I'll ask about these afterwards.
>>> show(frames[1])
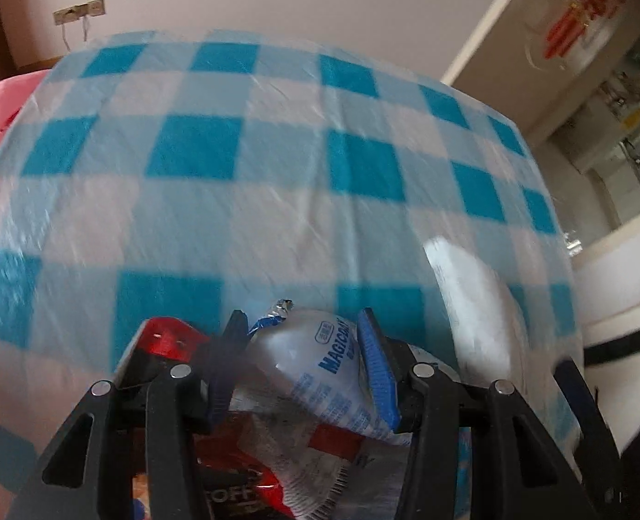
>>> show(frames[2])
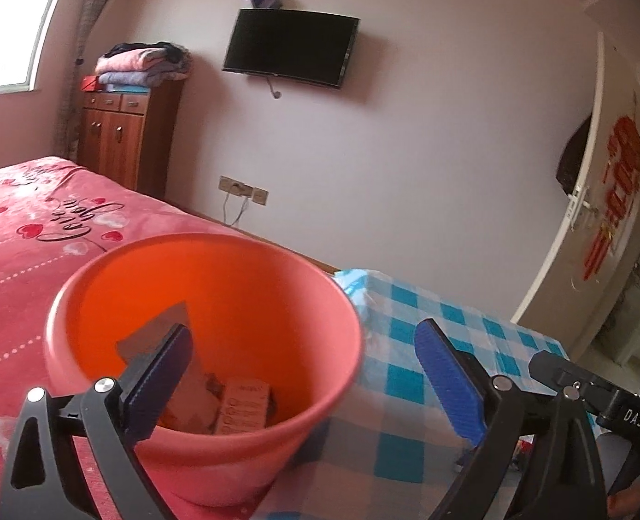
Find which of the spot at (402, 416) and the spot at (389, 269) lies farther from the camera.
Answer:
the spot at (389, 269)
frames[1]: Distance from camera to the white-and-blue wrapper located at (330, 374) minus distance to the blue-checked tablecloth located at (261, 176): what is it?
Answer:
around -0.058 m
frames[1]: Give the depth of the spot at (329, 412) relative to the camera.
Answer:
around 0.096 m
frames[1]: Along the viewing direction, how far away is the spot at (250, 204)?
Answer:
around 0.151 m
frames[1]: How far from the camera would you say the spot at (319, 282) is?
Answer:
around 0.148 m
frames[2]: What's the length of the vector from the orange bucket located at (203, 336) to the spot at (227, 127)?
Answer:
around 1.599 m
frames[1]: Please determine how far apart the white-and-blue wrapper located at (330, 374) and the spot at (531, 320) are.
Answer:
around 0.199 m
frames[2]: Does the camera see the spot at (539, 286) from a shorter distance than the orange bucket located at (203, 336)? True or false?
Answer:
false
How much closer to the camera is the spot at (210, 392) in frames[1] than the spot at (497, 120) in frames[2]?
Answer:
1.060 m
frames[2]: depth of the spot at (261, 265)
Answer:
around 0.270 m
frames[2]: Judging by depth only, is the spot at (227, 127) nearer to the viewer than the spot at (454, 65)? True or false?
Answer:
false
